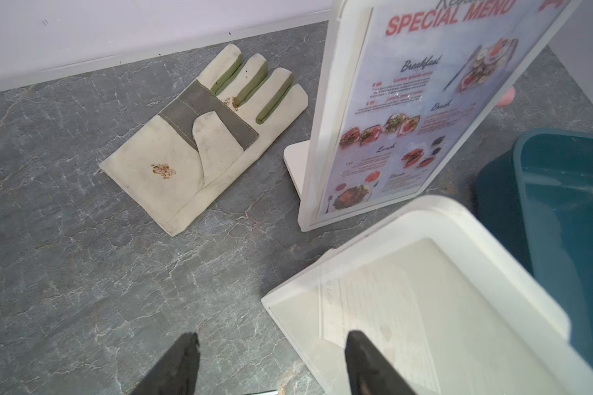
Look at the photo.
Question: Which of the stained glove seen at [196, 146] or the DIM SUM INN menu seen at [443, 51] has the larger y coordinate if y increases upward in the image?
(a) the DIM SUM INN menu
(b) the stained glove
Answer: a

Question: Turn this photo 90° to the right: does the DIM SUM INN menu seen at [443, 51] end up below or above the stained glove seen at [196, 146]?
(a) above
(b) below
Answer: b

Question: Relative to the stained glove seen at [196, 146], is steering to the right a move away from or toward it?
(a) away from
(b) toward
Answer: a

Question: A gripper starting at the camera moves straight at a fixed speed. Which of the stained glove seen at [196, 146] or the DIM SUM INN menu seen at [443, 51] takes more time to reach?
(a) the stained glove
(b) the DIM SUM INN menu
Answer: a

